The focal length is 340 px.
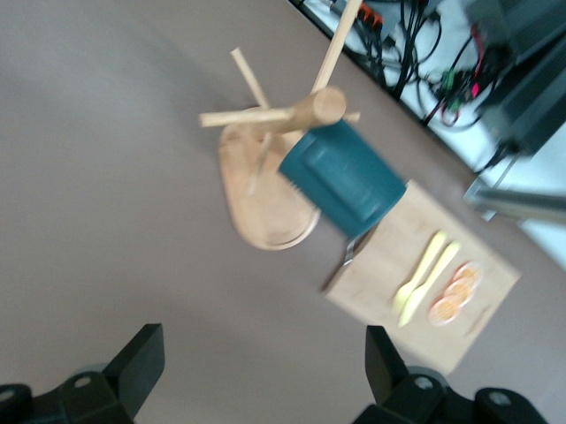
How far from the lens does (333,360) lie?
0.613 m

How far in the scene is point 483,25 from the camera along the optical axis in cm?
55.7

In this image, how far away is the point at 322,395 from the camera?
0.619m

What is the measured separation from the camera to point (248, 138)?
0.501m

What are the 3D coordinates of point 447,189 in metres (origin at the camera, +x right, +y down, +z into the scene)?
(0.291, -0.047, 0.613)

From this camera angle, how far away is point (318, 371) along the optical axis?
0.609 meters

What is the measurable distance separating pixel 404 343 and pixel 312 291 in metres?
0.211

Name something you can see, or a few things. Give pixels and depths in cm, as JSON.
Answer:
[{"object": "cup", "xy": [345, 177], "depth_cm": 28.5}, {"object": "rack", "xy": [266, 208], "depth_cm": 52.7}]

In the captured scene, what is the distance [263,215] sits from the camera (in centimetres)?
52.8

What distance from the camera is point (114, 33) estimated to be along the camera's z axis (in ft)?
1.457

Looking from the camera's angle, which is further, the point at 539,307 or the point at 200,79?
the point at 539,307

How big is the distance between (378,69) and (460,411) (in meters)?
0.525

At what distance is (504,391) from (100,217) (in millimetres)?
499

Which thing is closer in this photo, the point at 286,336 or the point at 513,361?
the point at 286,336

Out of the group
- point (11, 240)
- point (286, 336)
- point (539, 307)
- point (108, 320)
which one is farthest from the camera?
point (539, 307)

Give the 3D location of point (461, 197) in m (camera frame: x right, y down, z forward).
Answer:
(0.320, -0.034, 0.622)

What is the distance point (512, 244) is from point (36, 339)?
0.834m

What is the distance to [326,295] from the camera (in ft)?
1.910
